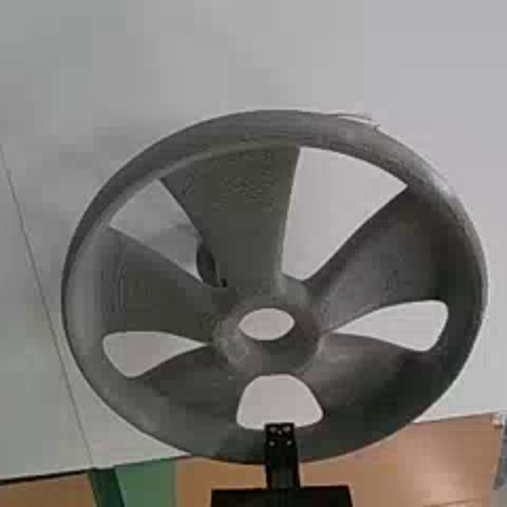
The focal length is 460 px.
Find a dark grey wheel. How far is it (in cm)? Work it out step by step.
Position in the image: (408, 258)
Opposite edges: (64, 287), (484, 287)
Size in pixels = 484 − 64 = 420 px
Actual size ≈ 26.7 cm
Depth = focal length × actual size / size in pixels = 460 × 26.7 / 420 = 29.2 cm
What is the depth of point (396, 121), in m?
0.42
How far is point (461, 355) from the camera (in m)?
0.31
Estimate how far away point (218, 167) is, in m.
0.26
